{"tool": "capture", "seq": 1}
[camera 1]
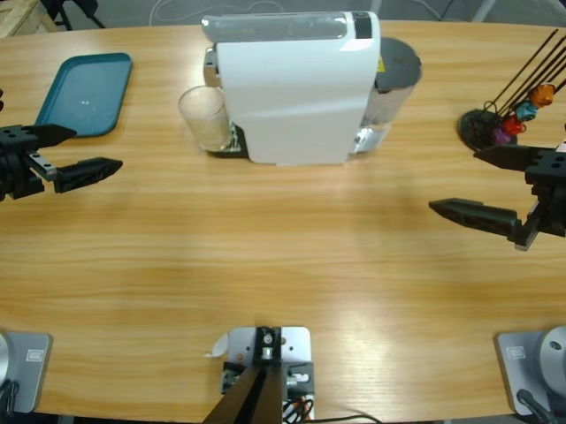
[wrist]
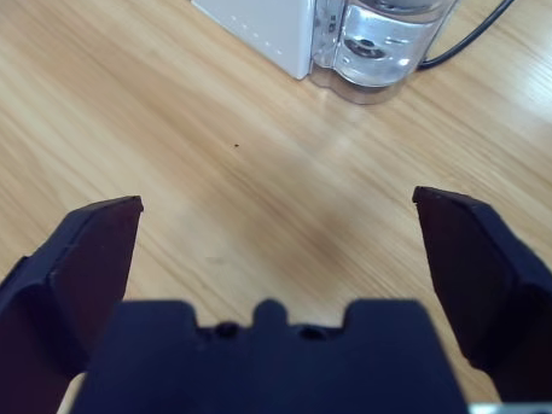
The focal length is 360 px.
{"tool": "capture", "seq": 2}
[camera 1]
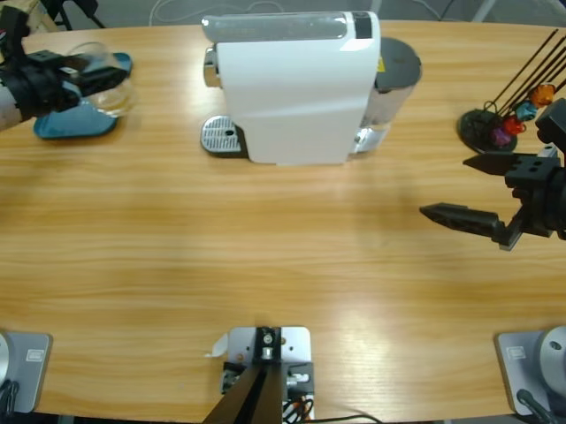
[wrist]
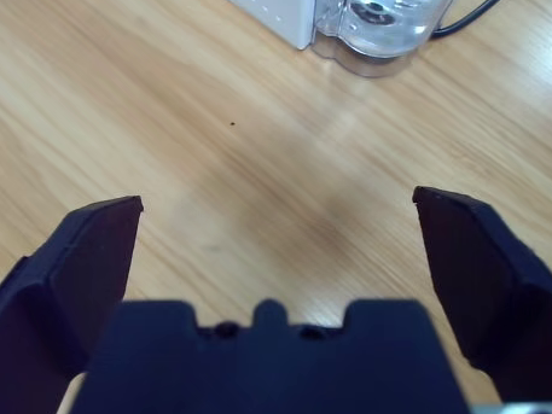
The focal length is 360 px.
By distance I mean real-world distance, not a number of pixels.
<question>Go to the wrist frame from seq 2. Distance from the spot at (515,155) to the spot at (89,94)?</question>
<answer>~31.0 cm</answer>
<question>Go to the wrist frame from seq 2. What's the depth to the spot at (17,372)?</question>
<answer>~6.6 cm</answer>
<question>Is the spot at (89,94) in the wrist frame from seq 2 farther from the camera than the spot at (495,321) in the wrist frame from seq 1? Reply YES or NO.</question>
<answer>YES</answer>
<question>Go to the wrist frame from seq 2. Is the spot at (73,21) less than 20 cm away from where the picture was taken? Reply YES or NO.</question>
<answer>NO</answer>
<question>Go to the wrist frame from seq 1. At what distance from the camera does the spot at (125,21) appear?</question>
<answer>~31.7 cm</answer>
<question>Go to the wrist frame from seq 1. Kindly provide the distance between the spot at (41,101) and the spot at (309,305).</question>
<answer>~27.5 cm</answer>
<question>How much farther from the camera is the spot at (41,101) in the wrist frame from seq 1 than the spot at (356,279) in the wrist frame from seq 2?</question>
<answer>6.0 cm</answer>
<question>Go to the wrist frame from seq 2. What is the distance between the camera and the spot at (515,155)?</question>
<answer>~25.2 cm</answer>
